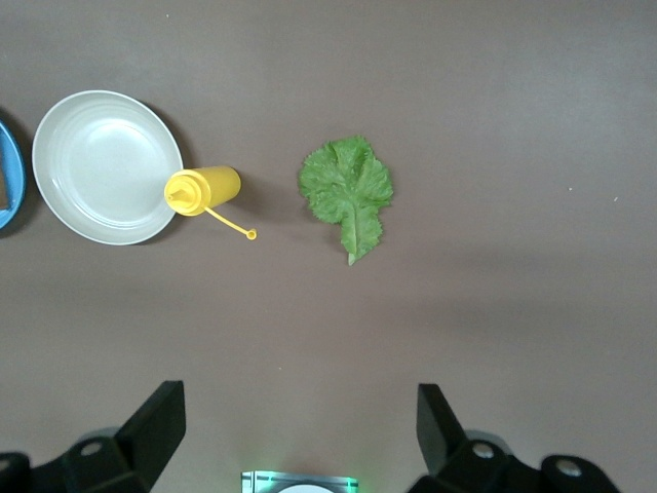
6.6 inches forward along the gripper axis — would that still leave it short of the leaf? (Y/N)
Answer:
Y
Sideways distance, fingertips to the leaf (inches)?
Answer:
1.3 inches right
